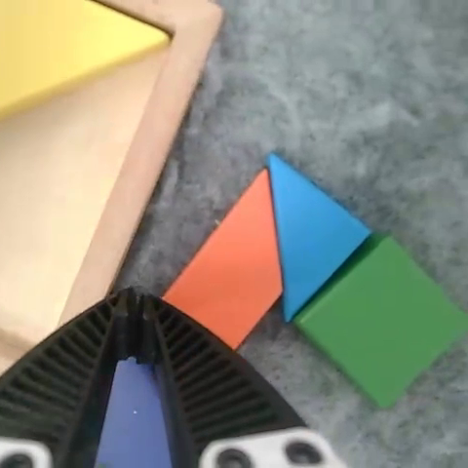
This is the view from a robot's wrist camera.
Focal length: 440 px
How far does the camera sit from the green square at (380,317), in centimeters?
Roughly 12.1 centimeters

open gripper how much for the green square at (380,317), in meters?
Roughly 0.036 meters

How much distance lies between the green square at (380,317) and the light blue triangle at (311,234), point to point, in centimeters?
Roughly 3.0 centimeters

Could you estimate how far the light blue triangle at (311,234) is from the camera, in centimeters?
Roughly 12.0 centimeters

